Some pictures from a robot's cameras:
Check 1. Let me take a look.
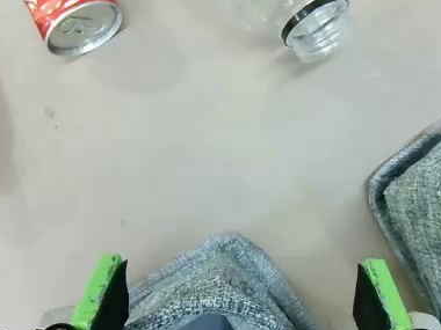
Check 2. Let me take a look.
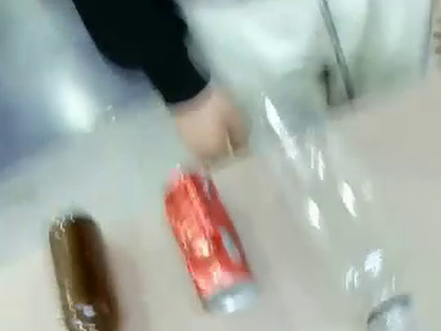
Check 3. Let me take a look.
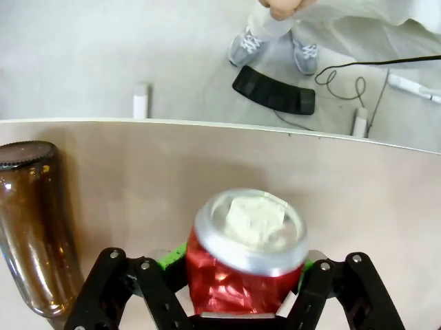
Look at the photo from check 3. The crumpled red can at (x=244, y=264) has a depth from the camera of 0.092 metres.
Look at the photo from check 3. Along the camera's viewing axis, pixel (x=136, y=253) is 0.164 metres out.
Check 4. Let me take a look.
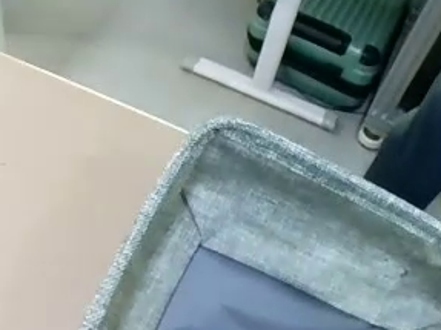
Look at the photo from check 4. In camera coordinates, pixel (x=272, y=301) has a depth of 0.381 metres.
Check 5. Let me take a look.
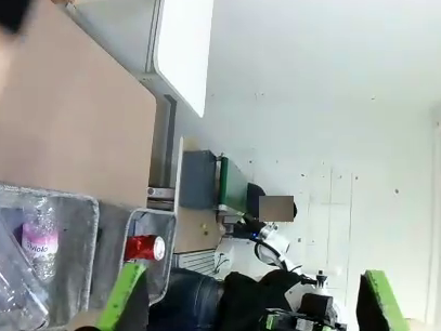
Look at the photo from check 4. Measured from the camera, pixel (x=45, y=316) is 0.356 metres away.
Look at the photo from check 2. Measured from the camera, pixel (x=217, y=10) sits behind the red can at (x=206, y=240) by 0.155 metres.
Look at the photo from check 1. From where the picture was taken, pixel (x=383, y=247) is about 0.235 metres away.
